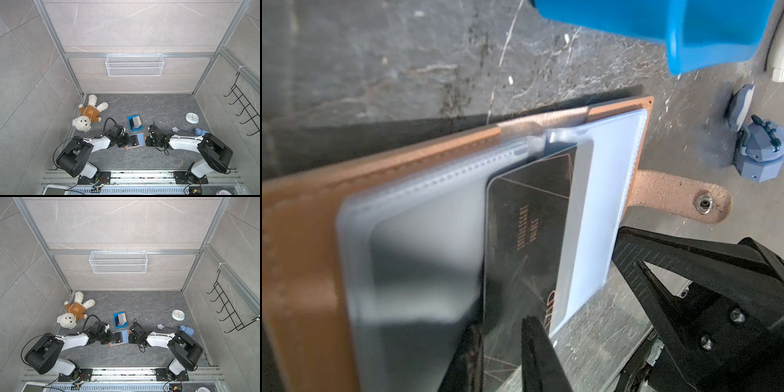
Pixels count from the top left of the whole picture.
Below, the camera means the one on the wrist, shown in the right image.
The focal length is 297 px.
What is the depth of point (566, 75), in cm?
10.3
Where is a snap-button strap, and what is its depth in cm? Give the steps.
Position in the image: (676, 194)
Edge pixels: (676, 215), (684, 178)
Apparent span = √((684 − 676)² + (215 − 178)²) = 38 px
Actual span ≈ 2.0 cm
Distance = focal length × actual span / apparent span = 297 × 2.0 / 38 = 15.6 cm
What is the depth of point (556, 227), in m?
0.109
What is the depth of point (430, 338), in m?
0.078
